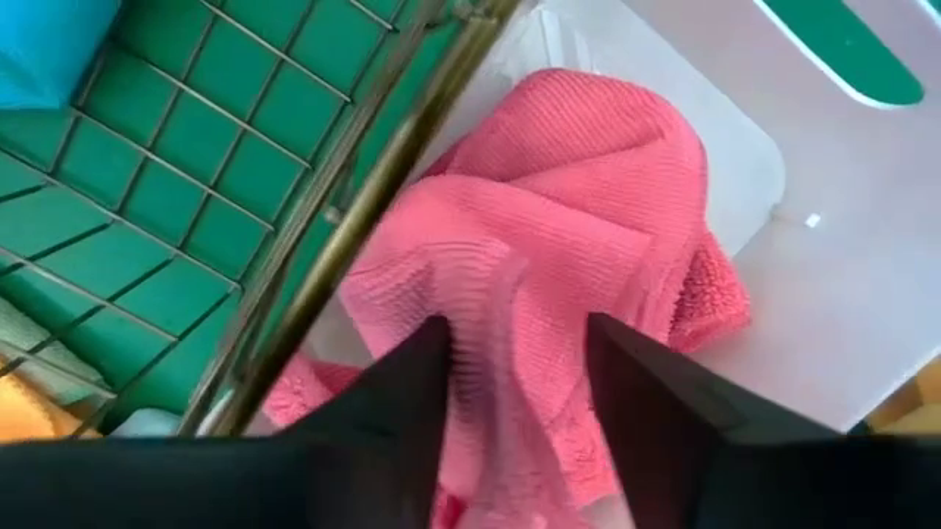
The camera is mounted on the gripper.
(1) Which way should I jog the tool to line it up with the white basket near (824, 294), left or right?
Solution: Right.
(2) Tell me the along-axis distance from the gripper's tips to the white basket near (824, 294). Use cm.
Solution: 4.0 centimetres.
